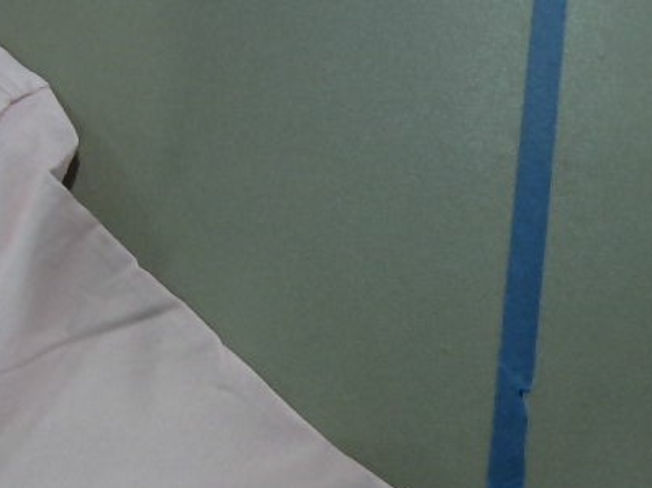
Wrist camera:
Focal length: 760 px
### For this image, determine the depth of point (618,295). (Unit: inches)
8.9

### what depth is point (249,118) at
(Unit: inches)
9.6

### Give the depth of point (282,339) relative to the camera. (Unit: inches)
9.1

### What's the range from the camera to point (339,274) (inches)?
9.2

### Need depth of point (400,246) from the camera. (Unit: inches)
9.2

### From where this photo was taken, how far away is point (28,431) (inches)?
9.0

